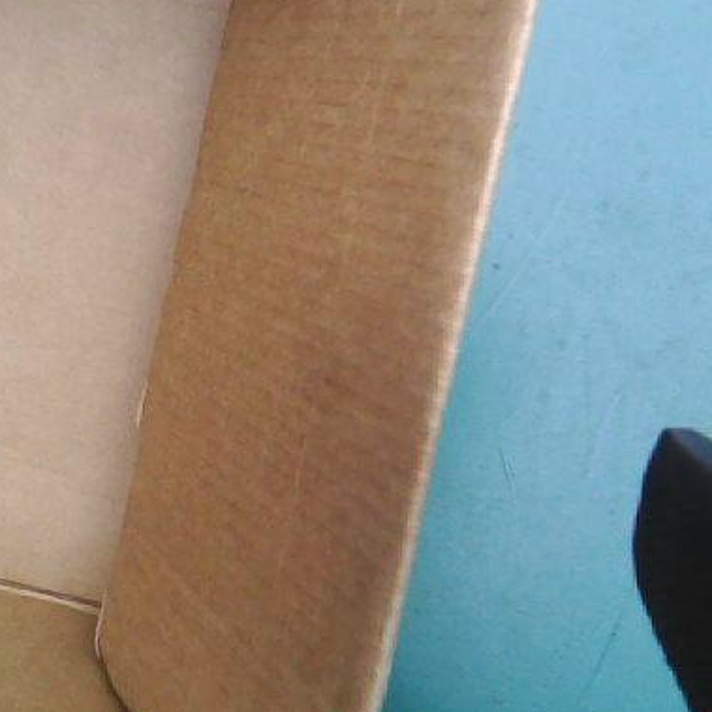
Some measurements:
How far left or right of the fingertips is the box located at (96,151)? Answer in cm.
5.6 cm to the left
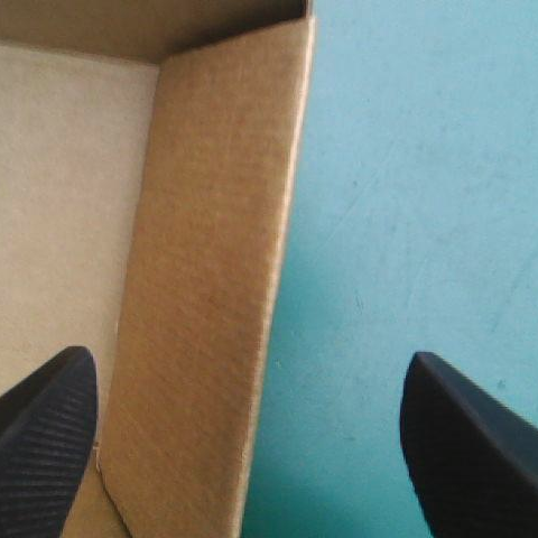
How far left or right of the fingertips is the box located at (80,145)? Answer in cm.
7.6 cm to the left
